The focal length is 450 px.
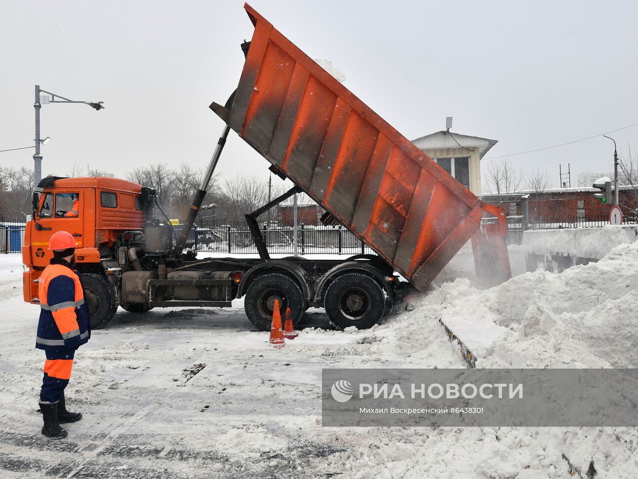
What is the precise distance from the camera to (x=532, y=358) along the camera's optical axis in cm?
351

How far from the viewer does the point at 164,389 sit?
505 centimetres

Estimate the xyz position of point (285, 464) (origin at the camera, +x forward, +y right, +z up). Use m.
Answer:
(3.35, -0.25, -1.67)

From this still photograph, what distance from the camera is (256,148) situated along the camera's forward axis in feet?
24.5

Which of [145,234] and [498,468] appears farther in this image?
[145,234]

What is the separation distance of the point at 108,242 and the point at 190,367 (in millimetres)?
3925

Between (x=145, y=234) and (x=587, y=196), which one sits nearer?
(x=145, y=234)

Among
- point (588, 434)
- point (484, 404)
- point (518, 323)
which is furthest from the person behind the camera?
point (518, 323)

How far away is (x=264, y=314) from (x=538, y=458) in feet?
18.5

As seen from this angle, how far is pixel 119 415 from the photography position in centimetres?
437

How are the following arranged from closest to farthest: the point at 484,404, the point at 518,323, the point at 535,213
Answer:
the point at 484,404, the point at 518,323, the point at 535,213

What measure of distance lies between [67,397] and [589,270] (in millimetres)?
6426

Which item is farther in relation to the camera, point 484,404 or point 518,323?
point 518,323

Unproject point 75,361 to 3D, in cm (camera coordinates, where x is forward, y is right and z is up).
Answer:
(593, -320, -160)

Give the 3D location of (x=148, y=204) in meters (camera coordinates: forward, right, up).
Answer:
(9.70, -3.67, 0.75)

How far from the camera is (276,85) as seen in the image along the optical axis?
23.3 ft

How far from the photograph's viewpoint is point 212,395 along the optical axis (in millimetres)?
4820

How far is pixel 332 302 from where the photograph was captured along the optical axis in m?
7.64

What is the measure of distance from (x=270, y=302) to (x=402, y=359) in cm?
292

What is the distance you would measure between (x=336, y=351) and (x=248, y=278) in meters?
2.35

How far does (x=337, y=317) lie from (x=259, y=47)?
4.52 m

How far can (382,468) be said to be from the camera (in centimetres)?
311

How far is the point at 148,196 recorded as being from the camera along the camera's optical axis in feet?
31.6
